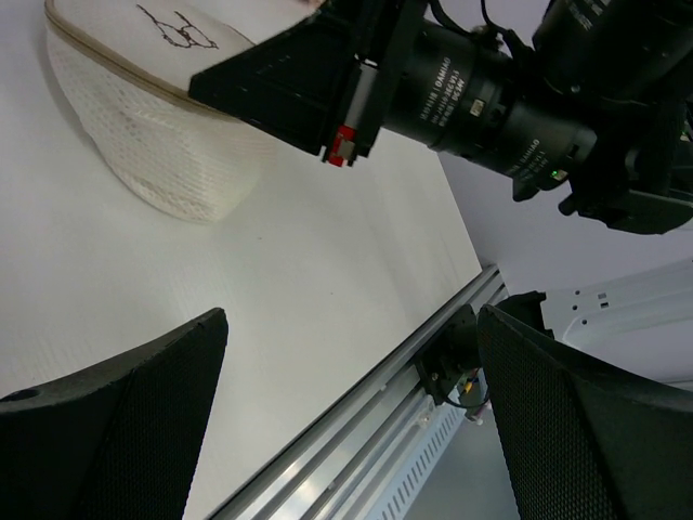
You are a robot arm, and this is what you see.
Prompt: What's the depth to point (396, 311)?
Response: 52.2 centimeters.

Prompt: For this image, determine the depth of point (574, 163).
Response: 21.0 centimeters.

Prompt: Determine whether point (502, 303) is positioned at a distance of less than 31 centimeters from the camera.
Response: Nope.

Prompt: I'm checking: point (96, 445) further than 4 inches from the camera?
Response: Nope.

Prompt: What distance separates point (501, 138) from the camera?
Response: 20.6 centimeters.

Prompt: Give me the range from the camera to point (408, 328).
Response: 53.5 centimeters.

